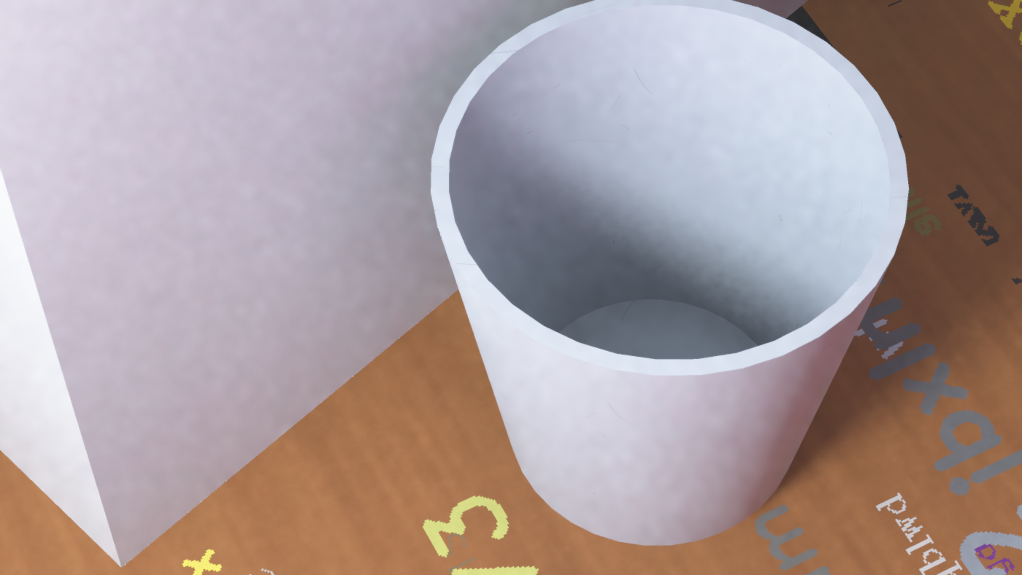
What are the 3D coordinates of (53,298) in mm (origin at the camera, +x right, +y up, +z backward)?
(-72, -2, -395)

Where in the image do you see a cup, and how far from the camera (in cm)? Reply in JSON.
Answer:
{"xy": [665, 250], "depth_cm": 48.3}

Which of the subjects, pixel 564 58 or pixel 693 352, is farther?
pixel 693 352

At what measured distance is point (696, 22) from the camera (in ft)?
1.444

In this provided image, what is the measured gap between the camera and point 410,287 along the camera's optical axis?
0.484 meters

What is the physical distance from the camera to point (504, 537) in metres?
0.469

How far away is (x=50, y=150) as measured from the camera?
1.214 ft

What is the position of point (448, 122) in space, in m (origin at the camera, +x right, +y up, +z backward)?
(-0.011, 0.028, -0.424)

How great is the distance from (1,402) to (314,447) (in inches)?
2.40

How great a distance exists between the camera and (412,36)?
42.7 cm

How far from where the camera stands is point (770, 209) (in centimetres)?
46.3

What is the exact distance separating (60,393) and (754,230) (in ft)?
0.440

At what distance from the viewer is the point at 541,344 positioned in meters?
0.400

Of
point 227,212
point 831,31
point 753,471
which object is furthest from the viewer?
point 831,31

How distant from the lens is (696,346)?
487 mm

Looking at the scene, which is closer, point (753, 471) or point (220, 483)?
point (753, 471)

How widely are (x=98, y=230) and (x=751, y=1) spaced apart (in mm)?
179

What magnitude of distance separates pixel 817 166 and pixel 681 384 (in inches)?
2.58
